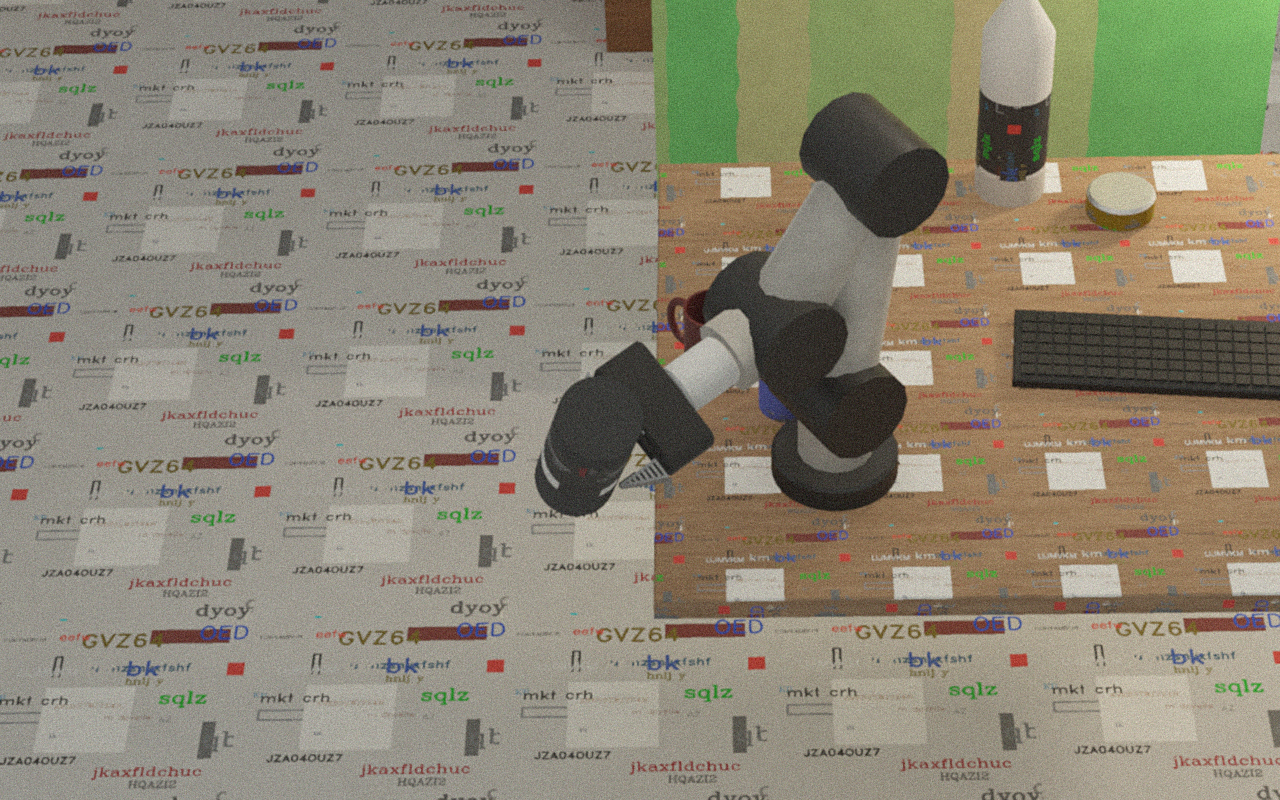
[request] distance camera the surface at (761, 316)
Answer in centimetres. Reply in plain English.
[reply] It's about 327 cm away.
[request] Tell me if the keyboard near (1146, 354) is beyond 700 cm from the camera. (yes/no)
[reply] no
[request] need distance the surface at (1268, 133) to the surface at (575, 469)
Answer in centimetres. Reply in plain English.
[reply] Estimated: 223 cm.
